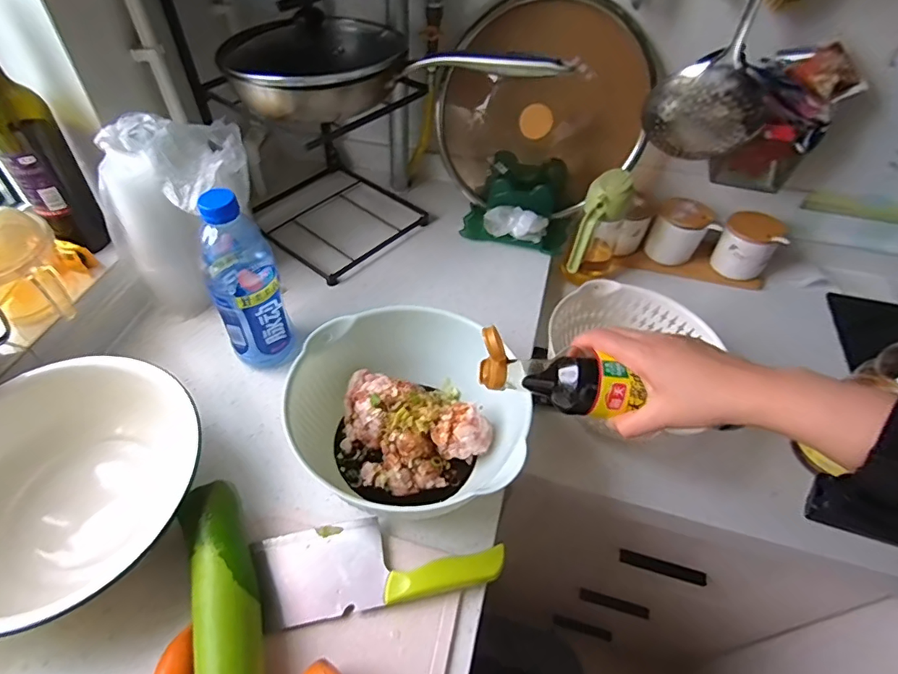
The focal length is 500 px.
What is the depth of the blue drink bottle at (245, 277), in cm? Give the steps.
Edges: (217, 187), (268, 369)
Actual span ~ 23.5 cm
Span in the image = sqrt((268 - 217)**2 + (369 - 187)**2) = 189 px
Distance = focal length * actual span / span in the image = 500 * 23.5 / 189 = 62.2 cm
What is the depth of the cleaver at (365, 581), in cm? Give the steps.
Edges: (261, 600), (504, 546)
Actual span ~ 25.3 cm
Span in the image = sqrt((504 - 261)**2 + (600 - 546)**2) = 249 px
Distance = focal length * actual span / span in the image = 500 * 25.3 / 249 = 50.8 cm
